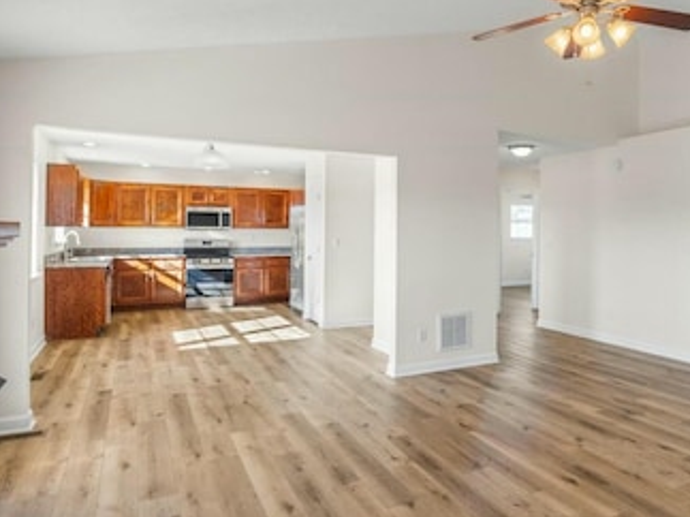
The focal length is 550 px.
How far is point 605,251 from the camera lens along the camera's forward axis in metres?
5.94

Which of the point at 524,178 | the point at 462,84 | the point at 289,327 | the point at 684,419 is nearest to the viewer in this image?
the point at 684,419

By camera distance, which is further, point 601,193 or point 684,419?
point 601,193

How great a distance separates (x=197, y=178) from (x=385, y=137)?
18.2ft

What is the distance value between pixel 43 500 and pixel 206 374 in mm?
2219

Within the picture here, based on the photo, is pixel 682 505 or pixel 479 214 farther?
pixel 479 214

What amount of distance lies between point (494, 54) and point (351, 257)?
315cm

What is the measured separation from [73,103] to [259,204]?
5841 mm

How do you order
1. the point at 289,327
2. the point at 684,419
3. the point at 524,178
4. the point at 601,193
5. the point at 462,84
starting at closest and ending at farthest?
the point at 684,419, the point at 462,84, the point at 601,193, the point at 289,327, the point at 524,178

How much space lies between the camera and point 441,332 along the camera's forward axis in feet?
16.6

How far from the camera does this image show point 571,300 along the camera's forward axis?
6.47 metres

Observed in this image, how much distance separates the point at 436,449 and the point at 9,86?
11.6 ft

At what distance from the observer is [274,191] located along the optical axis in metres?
9.73

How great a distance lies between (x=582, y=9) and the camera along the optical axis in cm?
261

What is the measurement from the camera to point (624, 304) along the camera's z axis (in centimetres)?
571

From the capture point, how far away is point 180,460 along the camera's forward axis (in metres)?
3.37

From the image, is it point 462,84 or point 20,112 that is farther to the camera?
point 462,84

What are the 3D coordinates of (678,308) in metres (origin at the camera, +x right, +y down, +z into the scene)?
(3.39, 0.51, 5.10)

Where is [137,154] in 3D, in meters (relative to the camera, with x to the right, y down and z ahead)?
(-2.74, -1.45, 7.92)

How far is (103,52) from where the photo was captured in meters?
3.84

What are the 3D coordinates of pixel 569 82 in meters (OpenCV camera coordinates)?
(2.41, -1.88, 5.41)

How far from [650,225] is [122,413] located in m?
5.15

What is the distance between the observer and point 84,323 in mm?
6986
